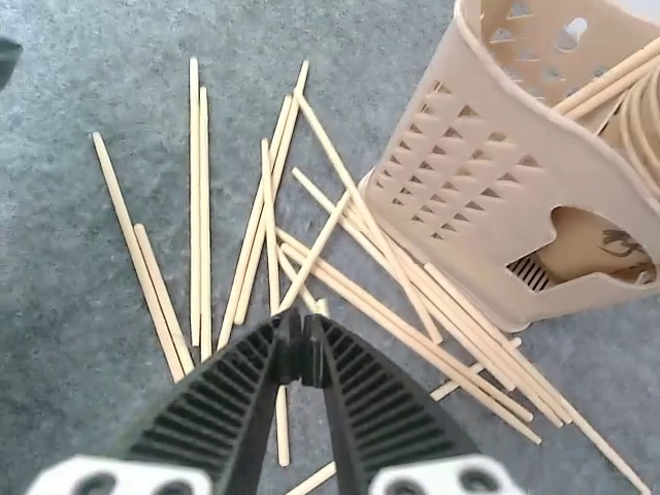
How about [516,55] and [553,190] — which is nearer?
[553,190]

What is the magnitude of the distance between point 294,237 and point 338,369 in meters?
0.187

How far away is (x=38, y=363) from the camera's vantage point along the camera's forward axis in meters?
0.242

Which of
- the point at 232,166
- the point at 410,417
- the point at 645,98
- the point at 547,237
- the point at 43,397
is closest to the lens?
the point at 410,417

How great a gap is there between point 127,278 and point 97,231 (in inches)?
1.33

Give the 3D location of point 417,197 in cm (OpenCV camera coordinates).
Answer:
(4.3, -2.8, 26.0)

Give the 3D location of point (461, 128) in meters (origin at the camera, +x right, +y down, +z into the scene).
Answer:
(0.052, -0.051, 0.199)

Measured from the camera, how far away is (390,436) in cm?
8.8

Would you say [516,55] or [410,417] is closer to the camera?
[410,417]

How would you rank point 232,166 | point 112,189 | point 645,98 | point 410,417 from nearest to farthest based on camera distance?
point 410,417 < point 645,98 < point 112,189 < point 232,166

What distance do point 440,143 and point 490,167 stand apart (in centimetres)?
2.5

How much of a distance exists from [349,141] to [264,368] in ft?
0.790

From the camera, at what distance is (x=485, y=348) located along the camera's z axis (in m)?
0.288

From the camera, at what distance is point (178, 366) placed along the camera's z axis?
250 millimetres

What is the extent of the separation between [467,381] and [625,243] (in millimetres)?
123

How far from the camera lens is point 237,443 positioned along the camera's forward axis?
0.084 metres

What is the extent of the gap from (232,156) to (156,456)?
0.800 ft

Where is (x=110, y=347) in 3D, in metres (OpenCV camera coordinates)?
(-0.123, 0.053, 0.251)

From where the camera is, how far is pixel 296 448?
0.252 metres

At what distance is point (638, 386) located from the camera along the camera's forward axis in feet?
1.002

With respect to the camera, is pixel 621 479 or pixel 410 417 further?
pixel 621 479

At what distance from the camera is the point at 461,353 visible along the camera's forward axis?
288mm

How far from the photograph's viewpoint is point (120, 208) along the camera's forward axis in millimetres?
271
